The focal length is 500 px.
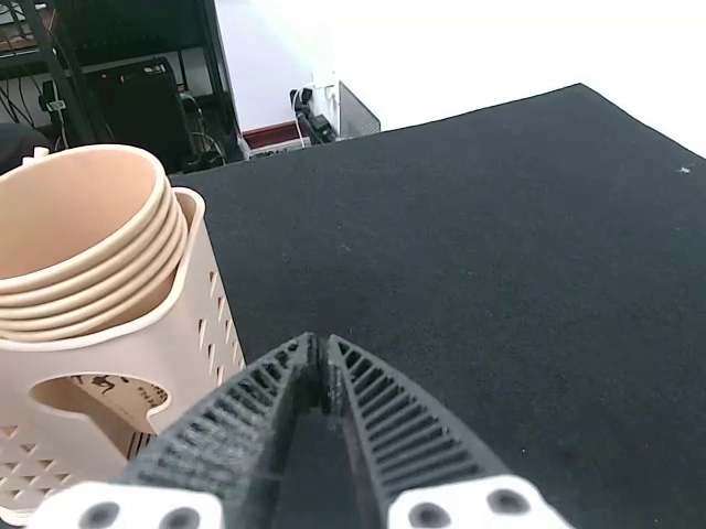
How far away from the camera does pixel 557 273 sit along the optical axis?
0.379m

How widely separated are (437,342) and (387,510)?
0.265m

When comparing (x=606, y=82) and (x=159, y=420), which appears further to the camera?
(x=606, y=82)

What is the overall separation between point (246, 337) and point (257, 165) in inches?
8.40

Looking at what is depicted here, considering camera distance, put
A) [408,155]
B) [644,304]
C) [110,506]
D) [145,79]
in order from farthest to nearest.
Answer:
[145,79] > [408,155] > [644,304] > [110,506]

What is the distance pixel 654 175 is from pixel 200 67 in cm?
154.2

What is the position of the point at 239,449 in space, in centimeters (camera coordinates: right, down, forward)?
(-2.3, 3.3, 9.0)

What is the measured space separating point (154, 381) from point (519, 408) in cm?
21.4

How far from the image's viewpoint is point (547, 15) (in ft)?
2.057

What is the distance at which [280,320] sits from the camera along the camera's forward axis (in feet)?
1.176

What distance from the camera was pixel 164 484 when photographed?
0.082 m

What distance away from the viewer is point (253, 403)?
10.3 centimetres

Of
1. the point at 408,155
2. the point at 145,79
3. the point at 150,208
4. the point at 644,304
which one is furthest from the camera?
the point at 145,79

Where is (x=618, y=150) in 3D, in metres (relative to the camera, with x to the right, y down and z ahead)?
(0.248, -0.112, 0.488)

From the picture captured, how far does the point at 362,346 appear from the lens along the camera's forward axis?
340 mm

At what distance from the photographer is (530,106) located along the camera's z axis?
0.556 metres

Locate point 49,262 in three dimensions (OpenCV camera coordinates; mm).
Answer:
(-129, -1, 205)

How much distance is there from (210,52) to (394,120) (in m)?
0.836

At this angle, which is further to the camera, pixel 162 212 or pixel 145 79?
pixel 145 79

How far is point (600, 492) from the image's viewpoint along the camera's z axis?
10.53 inches

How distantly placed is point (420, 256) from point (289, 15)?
1347 millimetres

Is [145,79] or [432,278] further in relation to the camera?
[145,79]

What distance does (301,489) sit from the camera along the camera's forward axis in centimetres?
27.5
